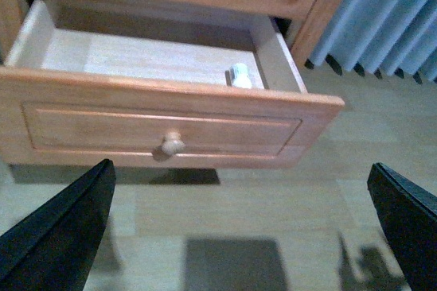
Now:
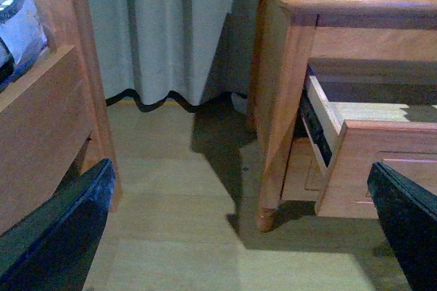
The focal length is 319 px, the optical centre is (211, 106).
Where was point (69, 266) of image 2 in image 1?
on the gripper
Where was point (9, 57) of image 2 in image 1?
out of view
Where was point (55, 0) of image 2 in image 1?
out of view
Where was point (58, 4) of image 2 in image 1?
out of view
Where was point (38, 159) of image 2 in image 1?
out of view
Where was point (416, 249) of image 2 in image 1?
on the gripper
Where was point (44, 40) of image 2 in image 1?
out of view
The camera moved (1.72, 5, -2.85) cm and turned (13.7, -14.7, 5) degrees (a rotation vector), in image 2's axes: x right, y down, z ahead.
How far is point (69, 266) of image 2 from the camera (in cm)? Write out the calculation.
Same point in image 1: it moves with the camera, so can't triangulate
Depth by eye ≈ 7.6 cm
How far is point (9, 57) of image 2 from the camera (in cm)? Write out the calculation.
Same point in image 1: out of view, so can't triangulate
Depth by eye ≈ 36.9 cm
